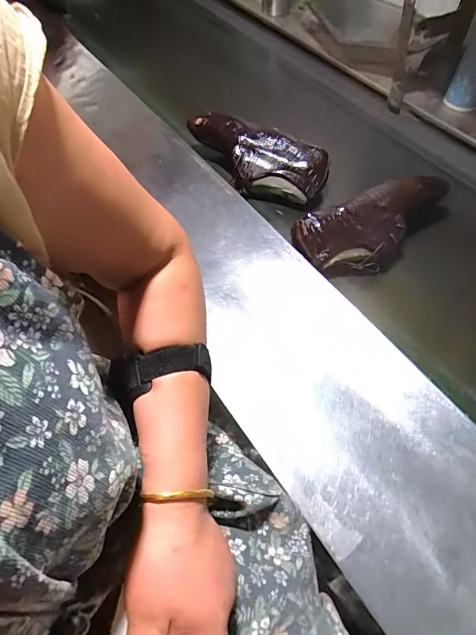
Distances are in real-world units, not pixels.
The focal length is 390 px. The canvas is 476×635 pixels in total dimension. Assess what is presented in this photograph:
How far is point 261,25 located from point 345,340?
976 millimetres

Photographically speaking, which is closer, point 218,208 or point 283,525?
point 283,525

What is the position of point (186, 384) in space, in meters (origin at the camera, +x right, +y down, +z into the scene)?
(-0.041, 0.052, 0.311)

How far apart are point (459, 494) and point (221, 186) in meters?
0.55

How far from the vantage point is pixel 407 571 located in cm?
38.4

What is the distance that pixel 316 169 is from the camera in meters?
0.70

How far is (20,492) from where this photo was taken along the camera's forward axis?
0.17 metres

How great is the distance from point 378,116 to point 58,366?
0.96 metres

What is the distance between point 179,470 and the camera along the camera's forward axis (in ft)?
0.94

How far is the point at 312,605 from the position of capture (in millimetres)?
351

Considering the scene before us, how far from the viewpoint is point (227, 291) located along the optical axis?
0.56 m

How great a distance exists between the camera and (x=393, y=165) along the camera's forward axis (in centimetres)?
96.3

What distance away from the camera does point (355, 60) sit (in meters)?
0.89

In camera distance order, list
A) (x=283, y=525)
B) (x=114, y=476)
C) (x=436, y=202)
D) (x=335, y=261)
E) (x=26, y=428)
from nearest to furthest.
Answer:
(x=26, y=428) < (x=114, y=476) < (x=283, y=525) < (x=335, y=261) < (x=436, y=202)

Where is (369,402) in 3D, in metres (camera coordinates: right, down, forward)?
(0.158, 0.102, 0.473)

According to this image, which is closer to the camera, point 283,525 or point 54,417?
point 54,417

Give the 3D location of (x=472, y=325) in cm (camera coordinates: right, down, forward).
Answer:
(35.4, 1.2, 59.4)

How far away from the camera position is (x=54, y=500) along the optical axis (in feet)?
0.62

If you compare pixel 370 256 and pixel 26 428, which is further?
pixel 370 256

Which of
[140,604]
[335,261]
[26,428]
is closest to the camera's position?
[26,428]

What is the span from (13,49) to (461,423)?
509mm

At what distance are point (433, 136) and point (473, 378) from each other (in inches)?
21.09

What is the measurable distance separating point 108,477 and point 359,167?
3.395 feet
